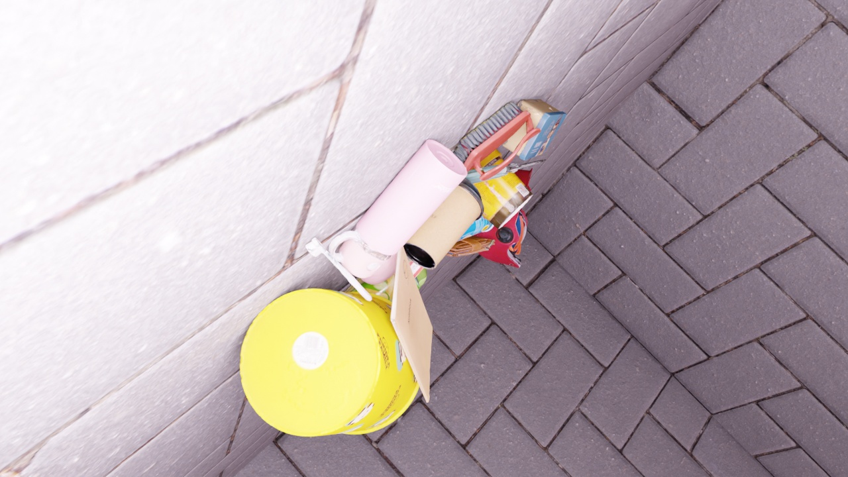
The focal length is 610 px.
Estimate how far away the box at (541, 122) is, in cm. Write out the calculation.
Edges: (551, 105), (518, 157)
Physical span across the line of sight ~ 10.5 cm
Span in the image = sqrt((551 - 518)**2 + (157 - 105)**2) = 62 px
Depth = focal length * physical span / span in the image = 610 * 10.5 / 62 = 103.3 cm
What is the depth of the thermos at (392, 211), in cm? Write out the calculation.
Edges: (456, 156), (349, 272)
Physical span across the line of sight ~ 19.8 cm
Span in the image = sqrt((456 - 349)**2 + (272 - 156)**2) = 158 px
Depth = focal length * physical span / span in the image = 610 * 19.8 / 158 = 76.4 cm
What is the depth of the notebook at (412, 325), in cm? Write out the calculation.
Edges: (402, 249), (428, 401)
Physical span across the line of sight ~ 23.6 cm
Span in the image = sqrt((428 - 402)**2 + (401 - 249)**2) = 154 px
Depth = focal length * physical span / span in the image = 610 * 23.6 / 154 = 93.5 cm
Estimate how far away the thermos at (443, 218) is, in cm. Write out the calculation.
Edges: (477, 191), (414, 261)
Physical span across the line of sight ~ 14.7 cm
Span in the image = sqrt((477 - 414)**2 + (261 - 191)**2) = 94 px
Depth = focal length * physical span / span in the image = 610 * 14.7 / 94 = 95.4 cm
